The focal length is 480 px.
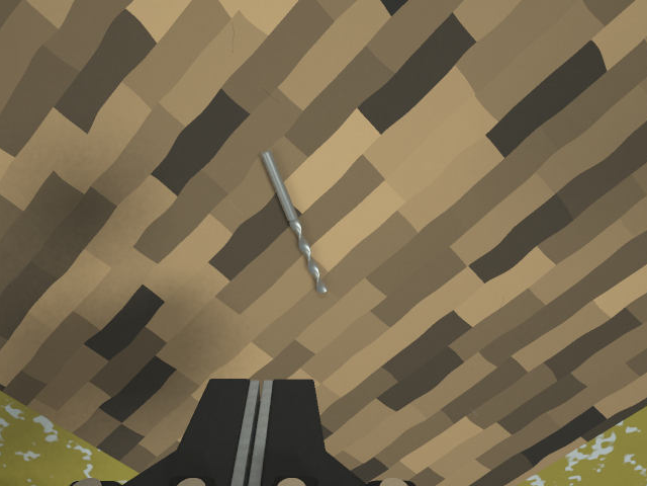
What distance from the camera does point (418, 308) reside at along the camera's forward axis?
234mm

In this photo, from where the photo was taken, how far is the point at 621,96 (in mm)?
193

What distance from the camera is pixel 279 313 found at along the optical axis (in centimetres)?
23.4

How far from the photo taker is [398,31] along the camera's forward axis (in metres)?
0.182

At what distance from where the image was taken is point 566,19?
0.181 metres

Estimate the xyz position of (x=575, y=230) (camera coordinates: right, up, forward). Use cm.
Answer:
(11.4, 0.6, 21.7)

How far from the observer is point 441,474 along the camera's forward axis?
283 millimetres

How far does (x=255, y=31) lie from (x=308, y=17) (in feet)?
0.068

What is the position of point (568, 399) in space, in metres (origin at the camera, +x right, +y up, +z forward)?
(0.132, -0.084, 0.259)

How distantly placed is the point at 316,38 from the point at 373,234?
3.35 inches

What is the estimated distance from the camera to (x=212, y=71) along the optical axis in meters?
0.187

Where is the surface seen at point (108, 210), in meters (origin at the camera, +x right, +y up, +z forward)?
(-0.095, 0.014, 0.211)

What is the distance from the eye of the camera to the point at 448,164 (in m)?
0.204

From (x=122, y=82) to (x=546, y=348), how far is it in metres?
0.232

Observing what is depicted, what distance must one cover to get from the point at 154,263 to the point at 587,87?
0.199 m

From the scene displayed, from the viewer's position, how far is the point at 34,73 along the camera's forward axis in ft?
0.613

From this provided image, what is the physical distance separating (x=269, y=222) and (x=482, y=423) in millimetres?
165
